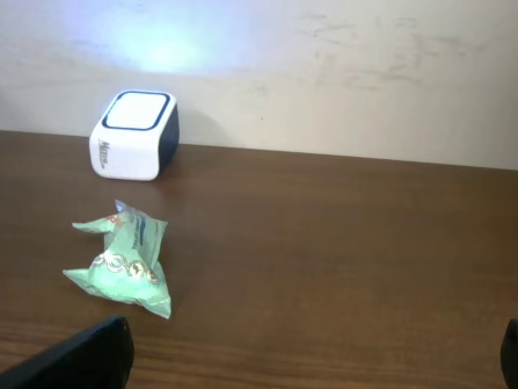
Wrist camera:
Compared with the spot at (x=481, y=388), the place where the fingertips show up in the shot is higher.
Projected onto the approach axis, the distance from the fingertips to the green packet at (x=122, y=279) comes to 0.17 m.
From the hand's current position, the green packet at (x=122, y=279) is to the left.
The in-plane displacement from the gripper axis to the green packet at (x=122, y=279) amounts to 0.15 m to the left and 0.11 m down.
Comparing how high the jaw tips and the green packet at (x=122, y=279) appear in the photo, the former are lower.
